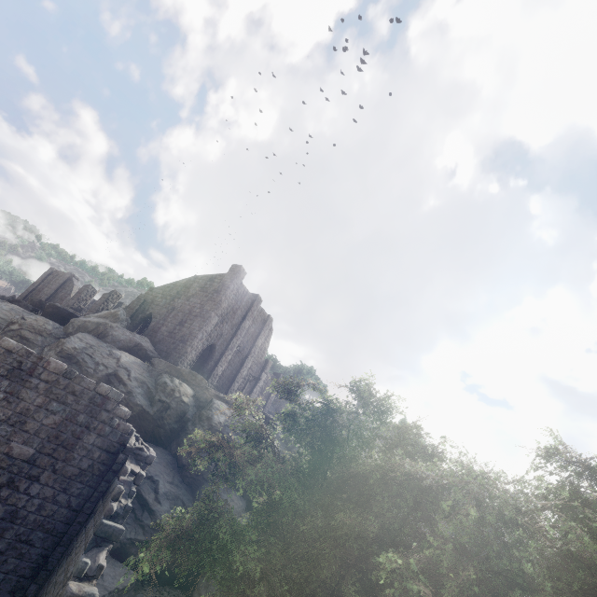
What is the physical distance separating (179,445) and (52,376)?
33.2ft

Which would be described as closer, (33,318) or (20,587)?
(20,587)

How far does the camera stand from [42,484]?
1100 centimetres

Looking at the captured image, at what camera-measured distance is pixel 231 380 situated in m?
34.7

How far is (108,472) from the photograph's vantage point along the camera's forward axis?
12.0 metres

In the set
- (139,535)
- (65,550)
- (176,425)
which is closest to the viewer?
(65,550)

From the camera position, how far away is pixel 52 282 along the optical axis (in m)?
40.4

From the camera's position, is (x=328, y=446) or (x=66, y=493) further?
(x=66, y=493)

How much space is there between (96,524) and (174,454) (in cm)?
988

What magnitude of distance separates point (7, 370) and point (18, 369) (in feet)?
0.93

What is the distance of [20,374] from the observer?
11.3 meters

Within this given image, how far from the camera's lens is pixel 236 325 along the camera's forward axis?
3347 cm

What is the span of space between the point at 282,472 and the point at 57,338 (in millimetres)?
21849

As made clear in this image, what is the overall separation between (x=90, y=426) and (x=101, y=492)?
2540 mm

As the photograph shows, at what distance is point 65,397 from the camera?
11859mm

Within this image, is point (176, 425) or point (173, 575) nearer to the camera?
point (173, 575)

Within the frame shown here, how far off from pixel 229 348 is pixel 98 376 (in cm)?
1437

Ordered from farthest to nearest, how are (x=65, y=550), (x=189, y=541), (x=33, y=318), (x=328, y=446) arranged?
1. (x=33, y=318)
2. (x=65, y=550)
3. (x=328, y=446)
4. (x=189, y=541)

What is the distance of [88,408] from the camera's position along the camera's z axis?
480 inches

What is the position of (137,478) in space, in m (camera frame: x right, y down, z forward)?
(-6.11, 6.81, 11.33)

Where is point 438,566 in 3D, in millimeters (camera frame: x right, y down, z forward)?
(2069, 3952, 4398)

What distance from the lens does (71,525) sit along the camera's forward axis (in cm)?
1105

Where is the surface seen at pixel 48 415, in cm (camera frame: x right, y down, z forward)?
(-962, 450, 1147)
